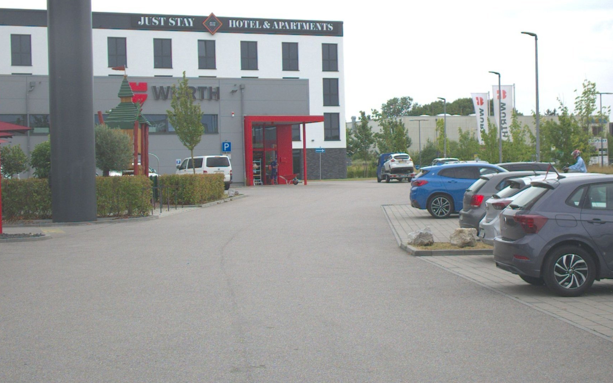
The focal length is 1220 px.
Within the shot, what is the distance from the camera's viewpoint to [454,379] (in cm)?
905

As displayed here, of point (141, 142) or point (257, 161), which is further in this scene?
point (257, 161)

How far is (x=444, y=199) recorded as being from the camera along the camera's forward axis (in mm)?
34132

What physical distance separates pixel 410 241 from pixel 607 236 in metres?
11.2

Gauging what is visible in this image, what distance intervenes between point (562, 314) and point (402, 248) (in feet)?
35.4

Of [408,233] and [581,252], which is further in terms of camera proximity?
[408,233]

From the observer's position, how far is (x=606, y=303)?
14213 millimetres

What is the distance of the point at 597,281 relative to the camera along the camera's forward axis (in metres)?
14.6

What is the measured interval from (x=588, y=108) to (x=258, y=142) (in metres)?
23.3

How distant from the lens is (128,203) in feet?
115

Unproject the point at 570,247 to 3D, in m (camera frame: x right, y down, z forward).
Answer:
(3.20, 0.68, 14.82)

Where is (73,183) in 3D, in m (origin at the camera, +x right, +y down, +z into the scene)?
(-6.34, -0.23, 33.19)

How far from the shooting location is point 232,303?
14.5 meters

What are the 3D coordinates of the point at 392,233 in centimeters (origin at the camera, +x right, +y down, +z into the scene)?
(199, 96, 2813)

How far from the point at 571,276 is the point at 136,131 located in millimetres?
35434

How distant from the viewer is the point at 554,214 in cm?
1469

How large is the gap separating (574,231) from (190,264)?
7.75 m

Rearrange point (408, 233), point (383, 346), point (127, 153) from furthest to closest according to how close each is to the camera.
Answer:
point (127, 153), point (408, 233), point (383, 346)

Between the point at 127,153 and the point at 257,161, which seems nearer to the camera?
the point at 127,153

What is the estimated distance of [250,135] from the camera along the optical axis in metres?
76.1

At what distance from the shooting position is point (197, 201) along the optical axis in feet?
145

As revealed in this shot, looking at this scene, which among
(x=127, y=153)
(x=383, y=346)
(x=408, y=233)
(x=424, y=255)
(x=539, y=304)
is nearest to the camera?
(x=383, y=346)

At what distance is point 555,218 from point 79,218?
815 inches
